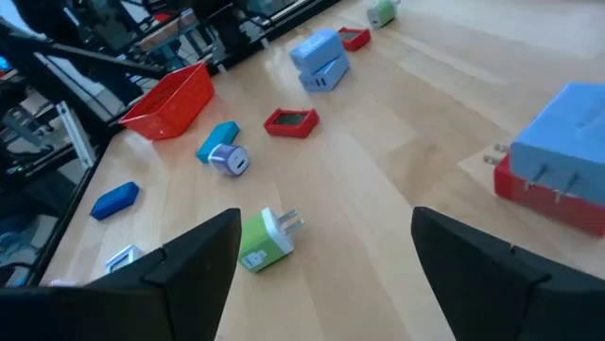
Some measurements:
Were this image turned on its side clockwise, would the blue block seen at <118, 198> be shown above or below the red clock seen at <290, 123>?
Above.
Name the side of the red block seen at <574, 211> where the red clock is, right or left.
Left.
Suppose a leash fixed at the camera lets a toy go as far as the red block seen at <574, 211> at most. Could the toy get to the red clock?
No.
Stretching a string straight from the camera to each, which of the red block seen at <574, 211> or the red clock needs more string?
The red clock.
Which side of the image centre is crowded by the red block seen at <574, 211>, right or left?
Right.
